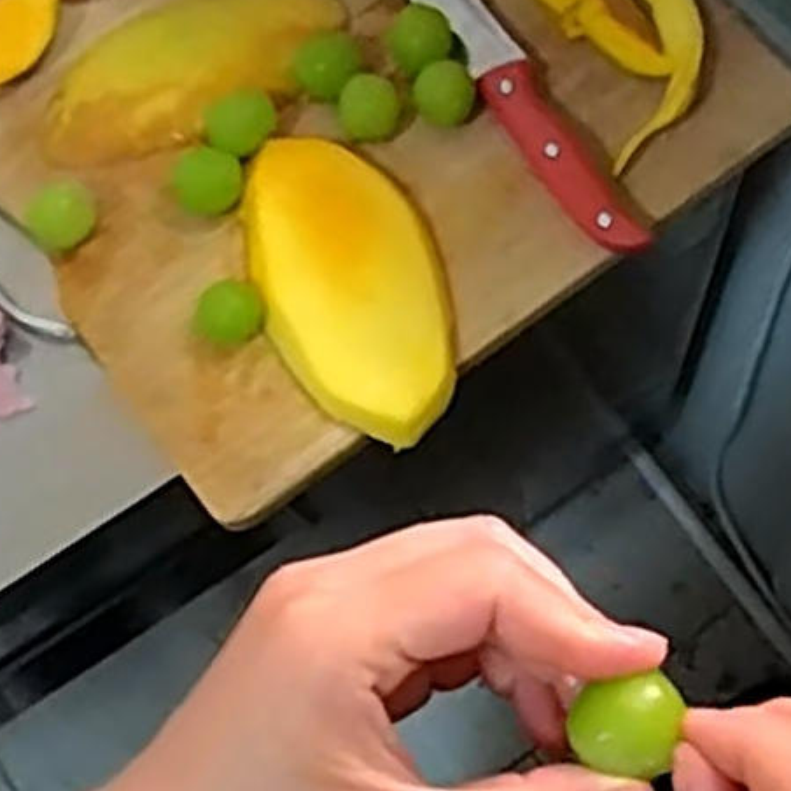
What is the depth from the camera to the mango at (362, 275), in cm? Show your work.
Edges: (308, 138), (398, 450)
Real span across the line of sight ≈ 14.6 cm
Apparent span = sqrt((398 - 308)^2 + (450 - 138)^2) = 325 px
Focal length ≈ 1230 px
Depth = focal length * real span / apparent span = 1230 * 14.6 / 325 = 55.3 cm
